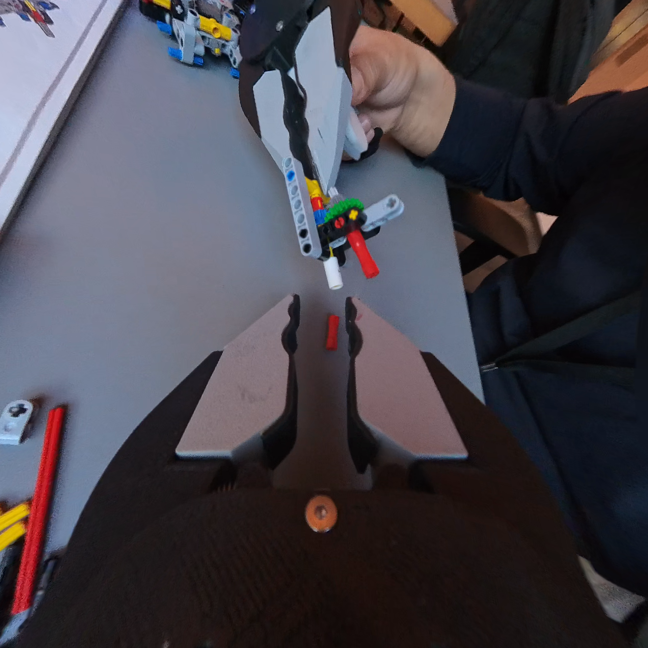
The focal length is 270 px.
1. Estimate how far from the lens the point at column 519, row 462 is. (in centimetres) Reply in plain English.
Seen from the camera, the point at column 519, row 462 lies at a depth of 6.2 centimetres.
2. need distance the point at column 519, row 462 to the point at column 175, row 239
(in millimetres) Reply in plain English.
The Euclidean distance from the point at column 519, row 462 to the point at column 175, row 239 measures 184 millimetres.
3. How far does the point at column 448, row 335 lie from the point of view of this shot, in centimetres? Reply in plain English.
The estimated depth of the point at column 448, row 335 from the camera is 25.4 centimetres.
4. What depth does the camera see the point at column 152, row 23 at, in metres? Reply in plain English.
Looking through the camera, the point at column 152, row 23 is about 0.210 metres away.
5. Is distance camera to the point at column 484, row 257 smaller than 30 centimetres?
No
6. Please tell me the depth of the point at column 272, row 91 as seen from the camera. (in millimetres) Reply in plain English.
In camera coordinates, the point at column 272, row 91 has a depth of 173 millimetres.
